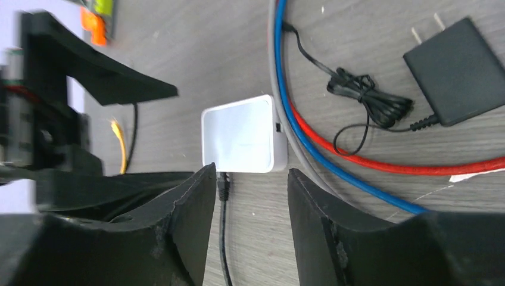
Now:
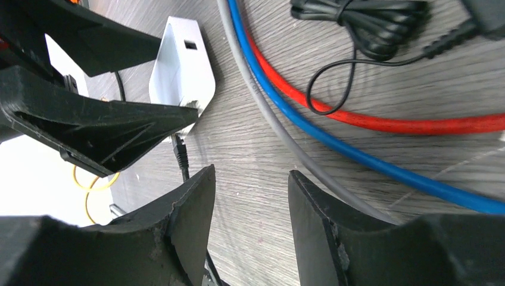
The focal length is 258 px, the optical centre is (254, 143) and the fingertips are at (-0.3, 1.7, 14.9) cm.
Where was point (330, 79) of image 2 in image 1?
[348, 134]
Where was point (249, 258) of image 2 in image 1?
[255, 271]
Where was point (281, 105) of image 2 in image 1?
[309, 146]
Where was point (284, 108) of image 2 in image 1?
[311, 149]
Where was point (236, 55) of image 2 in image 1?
[278, 107]
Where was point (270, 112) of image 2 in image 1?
[299, 150]
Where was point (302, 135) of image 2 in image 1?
[321, 170]
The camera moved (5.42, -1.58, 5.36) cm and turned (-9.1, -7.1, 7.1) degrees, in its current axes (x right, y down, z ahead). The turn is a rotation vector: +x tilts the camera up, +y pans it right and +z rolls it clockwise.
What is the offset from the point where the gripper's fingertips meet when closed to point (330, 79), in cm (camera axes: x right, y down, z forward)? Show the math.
In image 1: (348, 134)
Lens distortion: small
With the camera's turn undone = (348, 134) rotated by (9.1, 7.1, -7.1) degrees = (384, 76)
Disparity in x = 384 - 330 = 54 px
Pixels from centre = 384 - 254 = 130 px
Depth = (focal length · move right - pixels from centre · move ahead) / disparity = (258 · 5.42 - 130 · 5.36) / 54 = (1398.36 - 696.8) / 54 = 701.56 / 54 = 13.0 cm
Right of the camera = (x - centre x) · depth / focal length = (330 - 254) · 13.0 / 258 = 3.8 cm
Down from the camera = (y - centre y) · depth / focal length = (79 - 143) · 13.0 / 258 = -3.2 cm
From the fingertips = (right, down, depth) - fingertips = (3.8, -3.2, 13.0) - (-0.3, 1.7, 14.9) = (4.1, -4.9, -1.9) cm
Between the fingers? no
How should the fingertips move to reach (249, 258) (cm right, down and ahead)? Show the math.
In image 1: (255, 271)
Lens distortion: small
With the camera's turn undone = (255, 271) rotated by (9.1, 7.1, -7.1) degrees = (299, 222)
Disparity in x = 299 - 249 = 50 px
Pixels from centre = 299 - 254 = 45 px
Depth = (focal length · move right - pixels from centre · move ahead) / disparity = (258 · 5.42 - 45 · 5.36) / 50 = (1398.36 - 241.2) / 50 = 1157.16 / 50 = 23.1 cm
Right of the camera = (x - centre x) · depth / focal length = (249 - 254) · 23.1 / 258 = -0.4 cm
Down from the camera = (y - centre y) · depth / focal length = (258 - 143) · 23.1 / 258 = 10.3 cm
From the fingertips = (right, down, depth) - fingertips = (-0.4, 10.3, 23.1) - (-0.3, 1.7, 14.9) = (-0.1, 8.6, 8.2) cm
Between the fingers? no
